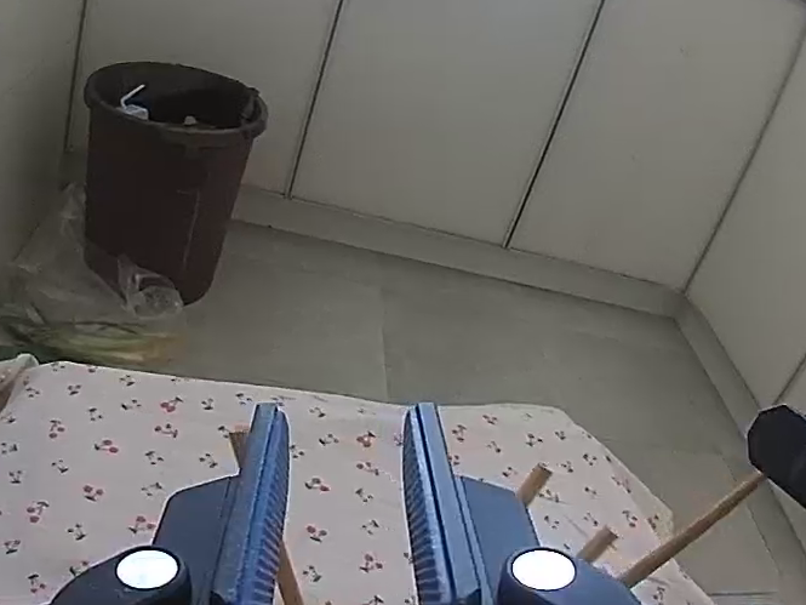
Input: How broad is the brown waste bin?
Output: 8.4 inches.
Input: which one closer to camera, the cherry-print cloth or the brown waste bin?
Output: The cherry-print cloth.
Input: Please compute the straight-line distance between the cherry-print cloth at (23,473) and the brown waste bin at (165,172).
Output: 21.4 inches.
